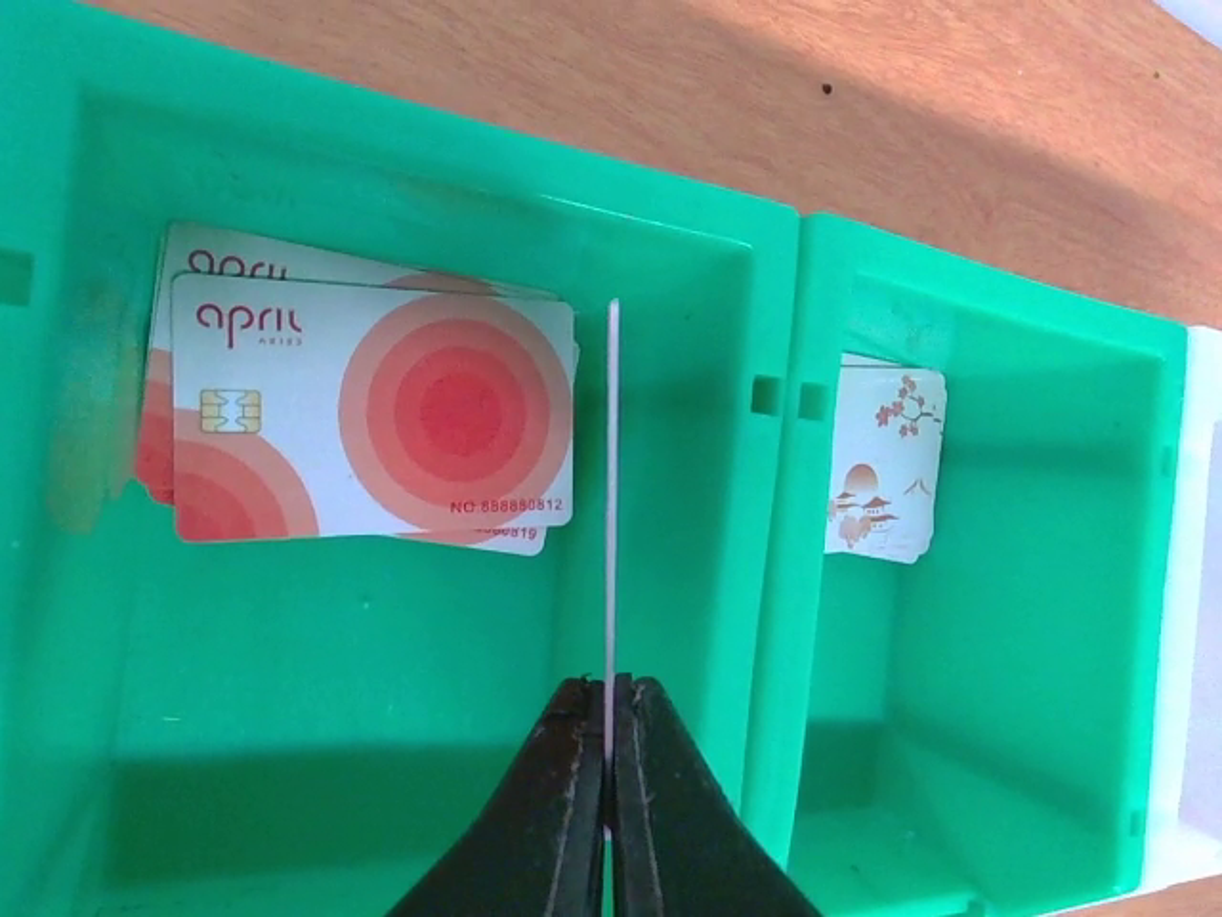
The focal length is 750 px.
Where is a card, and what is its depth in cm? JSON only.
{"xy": [340, 409], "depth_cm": 16.0}
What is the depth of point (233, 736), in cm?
17.1
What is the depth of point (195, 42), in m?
0.10
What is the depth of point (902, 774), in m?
0.24
